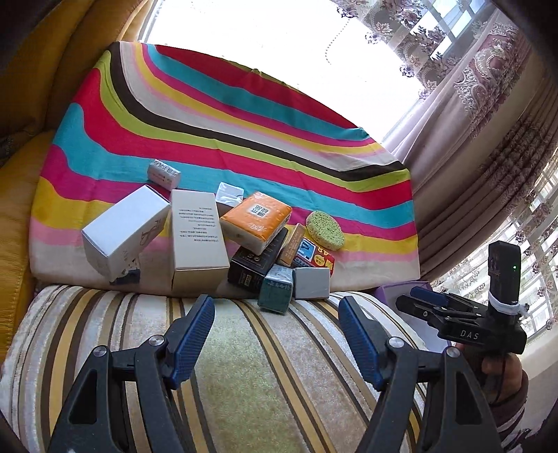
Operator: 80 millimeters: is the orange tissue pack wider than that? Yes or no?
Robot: no
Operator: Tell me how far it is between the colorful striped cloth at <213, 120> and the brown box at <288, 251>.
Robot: 390 millimeters
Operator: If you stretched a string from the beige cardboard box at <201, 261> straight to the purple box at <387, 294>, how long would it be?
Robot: 359 millimeters
